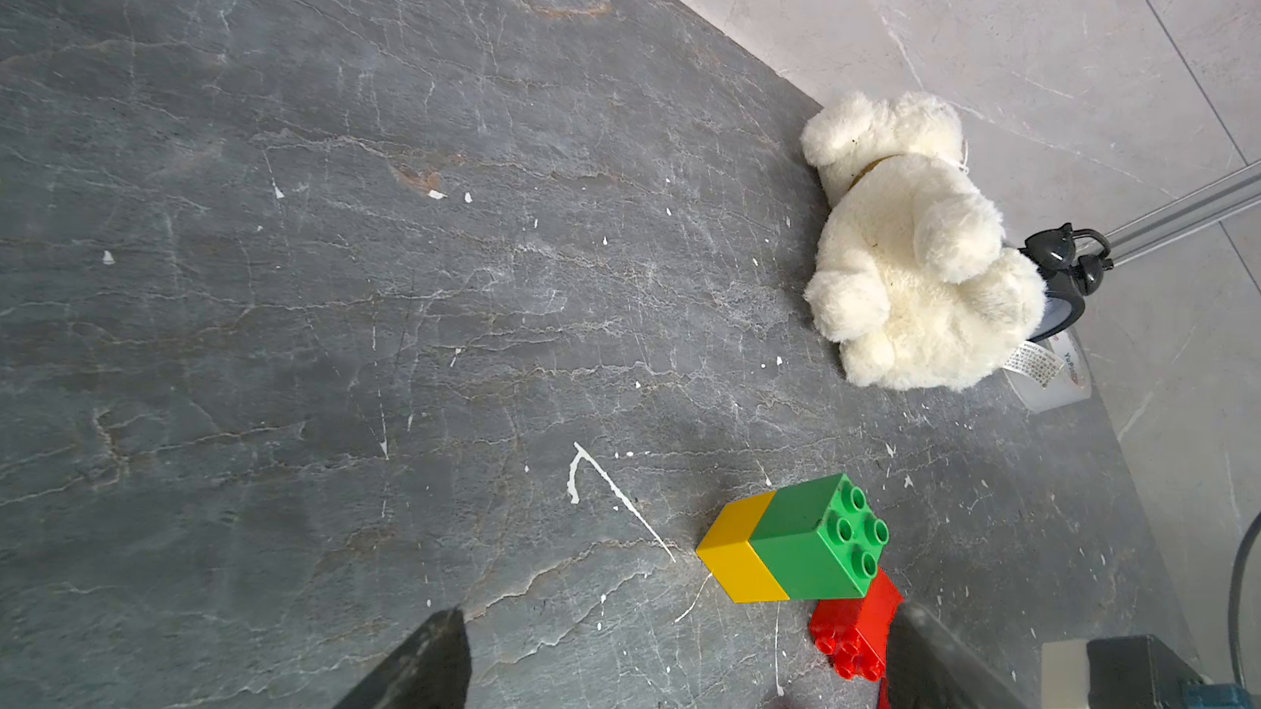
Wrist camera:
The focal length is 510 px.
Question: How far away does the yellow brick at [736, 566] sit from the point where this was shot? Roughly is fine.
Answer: 23 cm

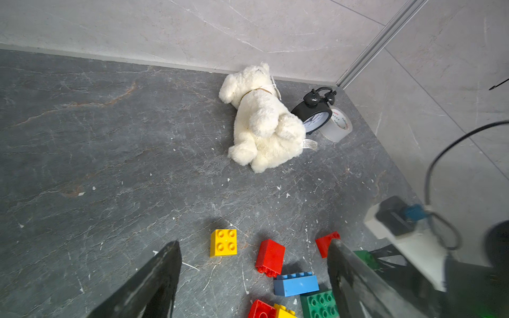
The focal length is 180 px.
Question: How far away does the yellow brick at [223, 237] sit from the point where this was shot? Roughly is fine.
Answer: 25 cm

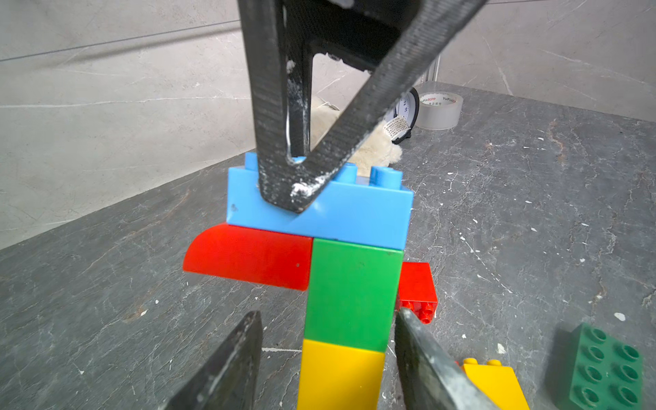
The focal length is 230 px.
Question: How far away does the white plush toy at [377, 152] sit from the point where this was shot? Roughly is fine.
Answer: 33 cm

